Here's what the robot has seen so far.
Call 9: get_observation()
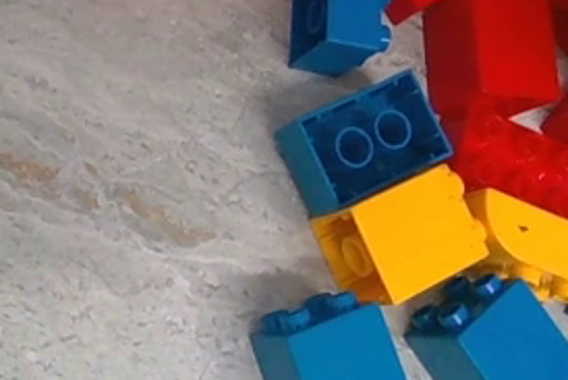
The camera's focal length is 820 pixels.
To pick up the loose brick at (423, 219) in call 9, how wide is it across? 3.3 cm
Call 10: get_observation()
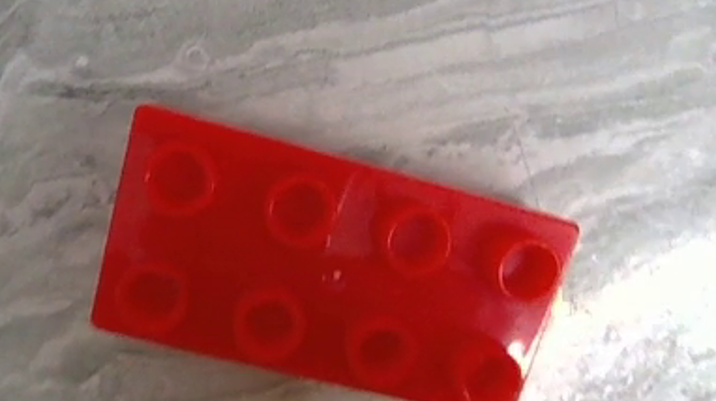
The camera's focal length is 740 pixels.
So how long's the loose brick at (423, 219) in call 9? 4.9 cm
